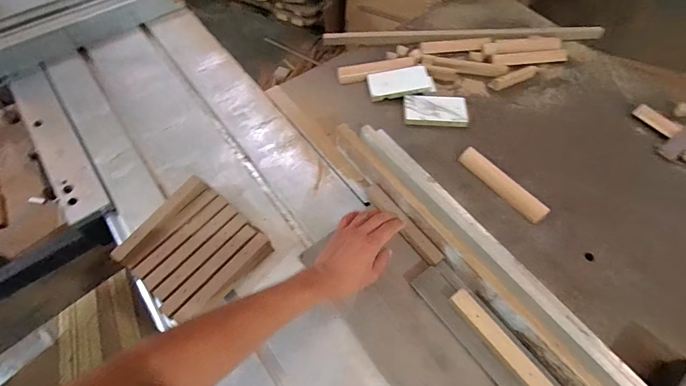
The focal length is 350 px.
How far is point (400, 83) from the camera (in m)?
0.76
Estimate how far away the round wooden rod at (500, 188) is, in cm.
64.8
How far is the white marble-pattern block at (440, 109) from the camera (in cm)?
74.1
